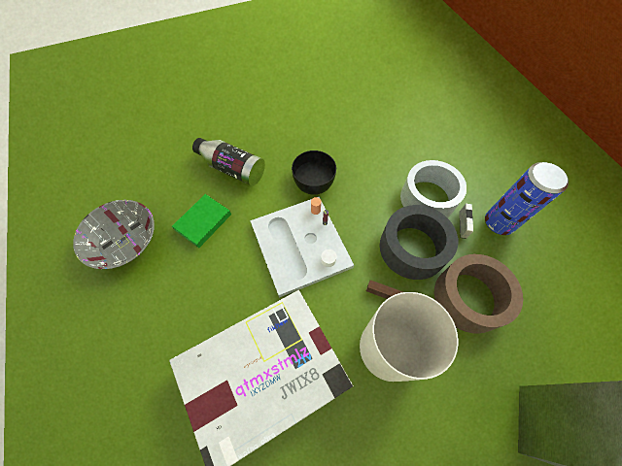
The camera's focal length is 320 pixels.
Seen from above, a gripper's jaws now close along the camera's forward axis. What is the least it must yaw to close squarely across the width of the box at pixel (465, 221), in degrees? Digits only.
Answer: 80
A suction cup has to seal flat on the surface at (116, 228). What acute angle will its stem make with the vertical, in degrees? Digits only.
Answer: 1
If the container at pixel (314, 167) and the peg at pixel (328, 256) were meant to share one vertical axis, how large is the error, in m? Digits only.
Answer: 0.169
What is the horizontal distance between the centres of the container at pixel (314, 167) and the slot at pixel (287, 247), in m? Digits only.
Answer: 0.152
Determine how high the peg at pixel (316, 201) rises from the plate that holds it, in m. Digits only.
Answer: 0.028
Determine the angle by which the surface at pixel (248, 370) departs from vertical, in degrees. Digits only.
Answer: 90
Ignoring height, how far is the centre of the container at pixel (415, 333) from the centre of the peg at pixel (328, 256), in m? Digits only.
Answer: 0.158
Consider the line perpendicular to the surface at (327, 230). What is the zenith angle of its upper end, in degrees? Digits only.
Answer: 0
